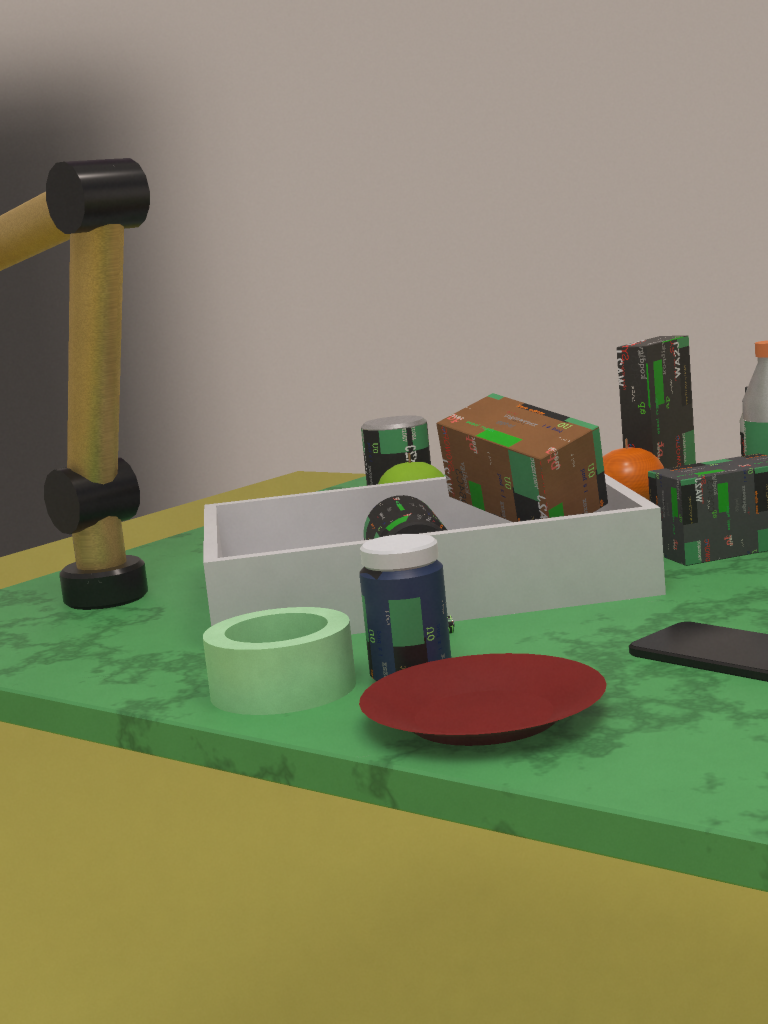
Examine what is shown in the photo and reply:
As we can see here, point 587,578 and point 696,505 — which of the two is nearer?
point 587,578

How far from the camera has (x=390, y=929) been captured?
268.5 cm

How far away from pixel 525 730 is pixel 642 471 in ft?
2.101

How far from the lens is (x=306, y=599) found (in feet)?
3.972

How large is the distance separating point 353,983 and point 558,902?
1.437 ft

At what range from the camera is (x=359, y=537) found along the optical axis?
4.793 feet

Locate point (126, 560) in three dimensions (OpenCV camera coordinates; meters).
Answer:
(-0.247, 0.046, 1.419)

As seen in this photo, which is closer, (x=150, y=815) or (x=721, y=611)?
(x=721, y=611)

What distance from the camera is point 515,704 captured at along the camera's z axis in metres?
0.999

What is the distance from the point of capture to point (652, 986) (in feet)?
7.893

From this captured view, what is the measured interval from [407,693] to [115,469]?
483 mm

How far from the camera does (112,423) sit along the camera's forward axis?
136.2cm

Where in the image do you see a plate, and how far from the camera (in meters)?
(483, 697), 1.019 meters

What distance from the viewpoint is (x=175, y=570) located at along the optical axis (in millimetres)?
1517

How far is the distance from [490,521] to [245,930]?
4.987 ft

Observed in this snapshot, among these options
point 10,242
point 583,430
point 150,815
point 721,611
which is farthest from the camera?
point 150,815

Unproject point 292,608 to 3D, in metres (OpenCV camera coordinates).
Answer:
(-0.070, 0.074, 1.132)

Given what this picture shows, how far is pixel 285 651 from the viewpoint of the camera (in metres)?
1.032
